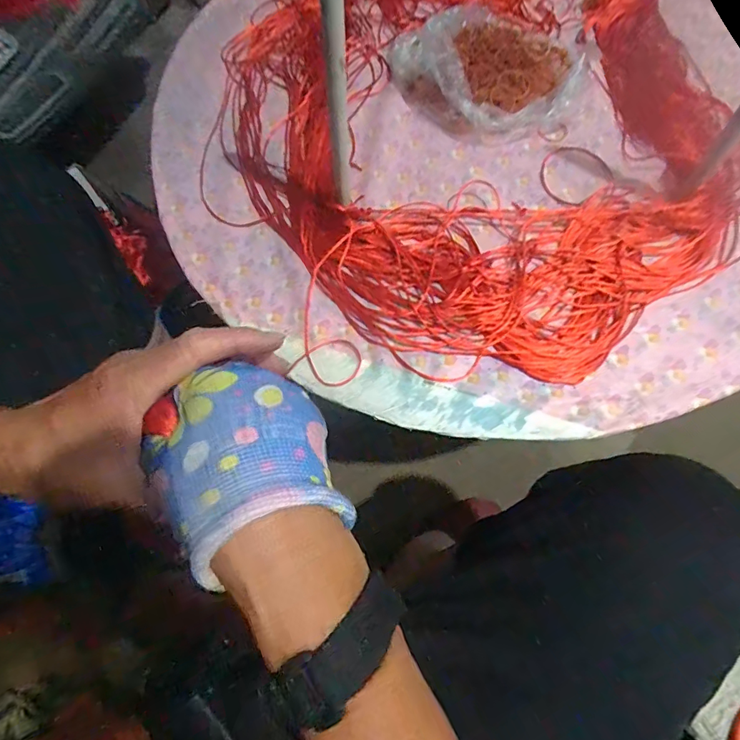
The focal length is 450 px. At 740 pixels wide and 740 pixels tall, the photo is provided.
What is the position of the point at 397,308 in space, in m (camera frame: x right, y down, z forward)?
(0.026, -0.060, 0.429)

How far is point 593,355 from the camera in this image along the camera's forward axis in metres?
0.41

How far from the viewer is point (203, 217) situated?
483mm

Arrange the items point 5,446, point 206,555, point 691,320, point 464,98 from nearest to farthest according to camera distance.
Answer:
point 206,555 < point 5,446 < point 691,320 < point 464,98

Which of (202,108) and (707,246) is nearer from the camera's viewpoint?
(707,246)

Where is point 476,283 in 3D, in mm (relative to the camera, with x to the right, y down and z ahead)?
(102, -84, 424)

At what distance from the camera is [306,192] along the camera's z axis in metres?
0.46

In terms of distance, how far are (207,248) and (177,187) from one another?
0.10m

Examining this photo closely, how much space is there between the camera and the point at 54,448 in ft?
0.77

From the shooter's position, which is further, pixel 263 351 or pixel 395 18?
pixel 395 18

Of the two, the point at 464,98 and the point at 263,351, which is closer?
the point at 263,351

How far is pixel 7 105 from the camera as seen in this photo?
83.5 cm

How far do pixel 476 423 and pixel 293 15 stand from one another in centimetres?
56.3

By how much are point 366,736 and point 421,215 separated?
0.41 meters

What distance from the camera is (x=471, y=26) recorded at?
19.71 inches

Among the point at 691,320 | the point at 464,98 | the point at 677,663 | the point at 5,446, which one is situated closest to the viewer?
the point at 5,446

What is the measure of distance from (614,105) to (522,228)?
0.19 metres

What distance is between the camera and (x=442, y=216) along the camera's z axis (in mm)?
452

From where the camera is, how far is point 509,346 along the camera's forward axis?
1.340 feet

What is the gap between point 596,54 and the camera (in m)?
0.49

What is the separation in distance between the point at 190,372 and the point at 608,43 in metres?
0.59

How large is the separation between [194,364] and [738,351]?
456mm

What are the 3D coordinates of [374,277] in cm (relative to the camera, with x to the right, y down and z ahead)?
(0.5, -9.2, 43.9)
